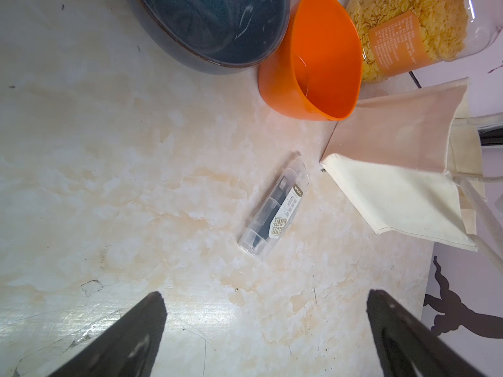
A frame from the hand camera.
Would the canvas bag seen at (401,159) have to move rightward in the picture to reach its centre?
no

Measuring x from the photo's centre, increasing to the right, is the canvas bag seen at (401,159)'s horizontal error positive or negative?
positive

